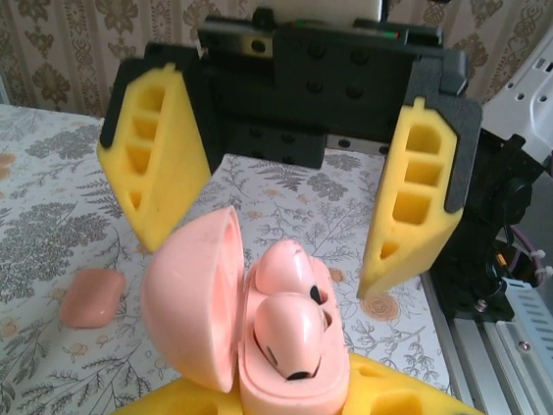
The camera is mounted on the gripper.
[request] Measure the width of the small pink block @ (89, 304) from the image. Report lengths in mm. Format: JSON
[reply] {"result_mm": 46}
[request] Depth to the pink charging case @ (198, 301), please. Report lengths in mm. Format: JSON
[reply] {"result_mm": 61}
